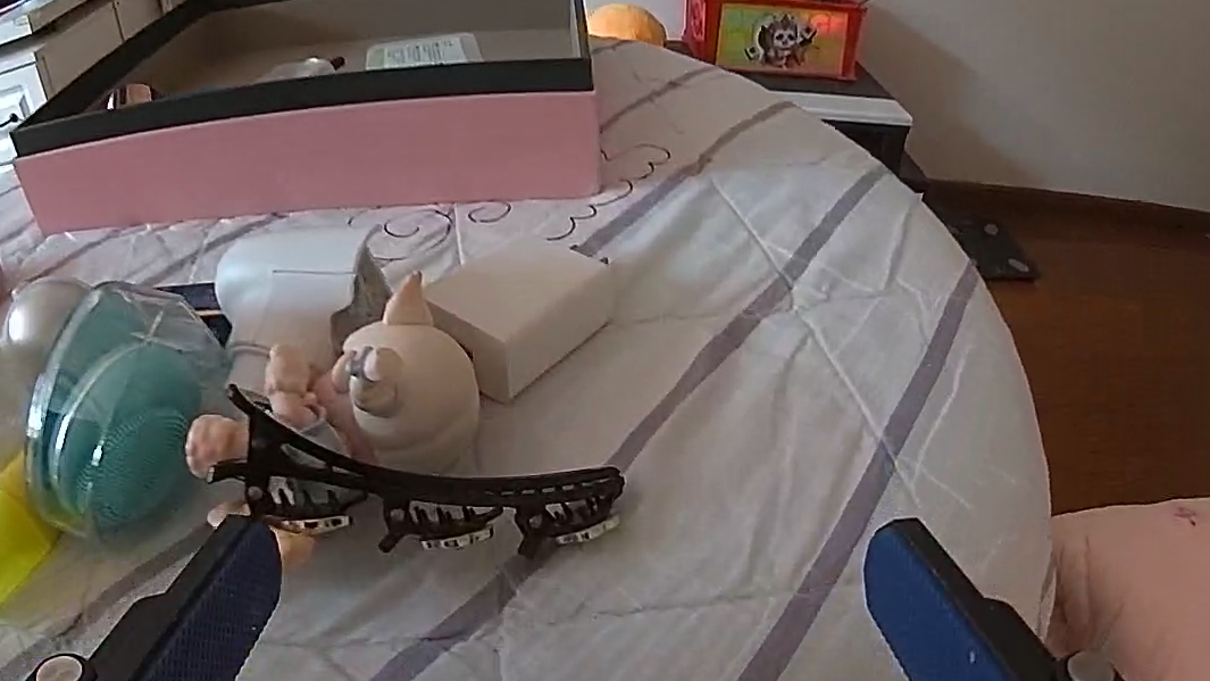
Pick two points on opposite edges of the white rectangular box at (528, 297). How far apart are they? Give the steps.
Real size ≈ 3.9 cm
Endpoints: (496, 250), (568, 355)
Size in the image = √((568 - 496)² + (355 - 250)²) = 127 px
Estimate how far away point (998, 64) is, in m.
1.424
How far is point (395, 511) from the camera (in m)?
0.145
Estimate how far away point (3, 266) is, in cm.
26.0
